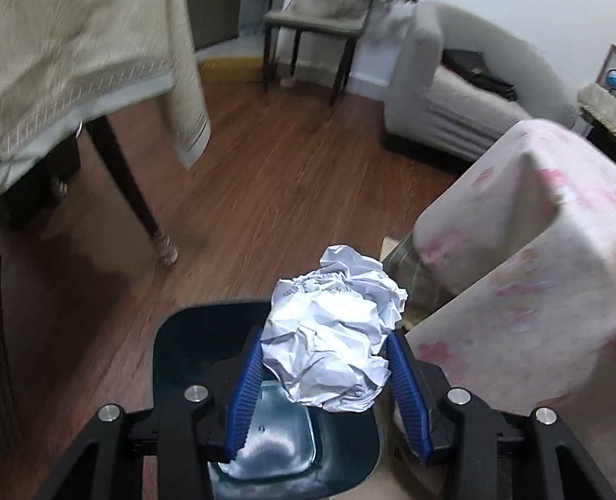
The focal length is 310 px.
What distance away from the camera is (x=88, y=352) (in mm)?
513

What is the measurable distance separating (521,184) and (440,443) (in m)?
0.238

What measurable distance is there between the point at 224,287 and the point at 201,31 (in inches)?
86.80

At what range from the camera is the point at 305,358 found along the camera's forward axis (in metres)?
0.098

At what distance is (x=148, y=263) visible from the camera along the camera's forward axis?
685mm

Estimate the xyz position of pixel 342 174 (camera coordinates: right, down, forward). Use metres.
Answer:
(0.114, -0.254, 1.016)

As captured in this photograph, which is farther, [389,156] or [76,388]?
[389,156]

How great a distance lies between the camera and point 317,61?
150.9 centimetres

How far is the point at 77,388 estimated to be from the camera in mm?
457

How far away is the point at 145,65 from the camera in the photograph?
0.294 meters

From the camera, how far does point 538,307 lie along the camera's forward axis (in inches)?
6.50

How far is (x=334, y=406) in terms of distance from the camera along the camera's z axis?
102 millimetres

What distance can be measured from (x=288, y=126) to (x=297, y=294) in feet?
3.933

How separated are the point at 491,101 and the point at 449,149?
254mm

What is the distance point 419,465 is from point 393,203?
0.769m

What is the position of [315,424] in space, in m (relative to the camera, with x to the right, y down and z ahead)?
(0.010, 0.311, 0.494)

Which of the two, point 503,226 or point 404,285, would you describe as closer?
point 503,226

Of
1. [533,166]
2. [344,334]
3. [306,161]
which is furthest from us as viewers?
[306,161]

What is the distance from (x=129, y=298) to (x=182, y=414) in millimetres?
669

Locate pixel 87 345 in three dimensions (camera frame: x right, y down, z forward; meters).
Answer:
(-0.479, 0.200, 0.523)

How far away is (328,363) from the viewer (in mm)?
97

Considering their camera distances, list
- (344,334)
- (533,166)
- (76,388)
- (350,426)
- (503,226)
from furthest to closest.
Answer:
1. (76,388)
2. (350,426)
3. (503,226)
4. (533,166)
5. (344,334)

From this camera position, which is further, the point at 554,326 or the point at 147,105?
the point at 147,105
